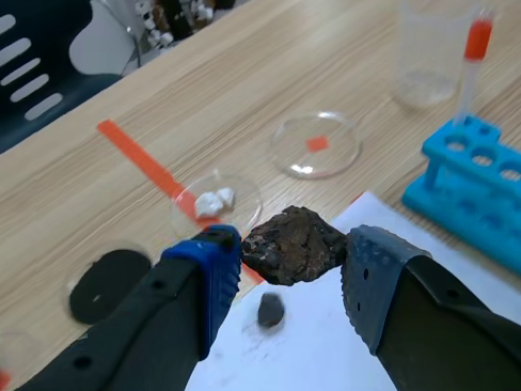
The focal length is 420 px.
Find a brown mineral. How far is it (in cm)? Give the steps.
Position in the image: (293, 246)
Endpoints: (274, 216), (313, 280)
Size in pixels = sqrt((313 - 274)^2 + (280 - 216)^2) = 75 px
Real size ≈ 2.6 cm
Depth = focal length * real size / size in pixels = 420 * 2.6 / 75 = 14.6 cm
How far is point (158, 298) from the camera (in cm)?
9.4
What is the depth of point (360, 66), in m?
0.499
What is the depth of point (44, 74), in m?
1.052
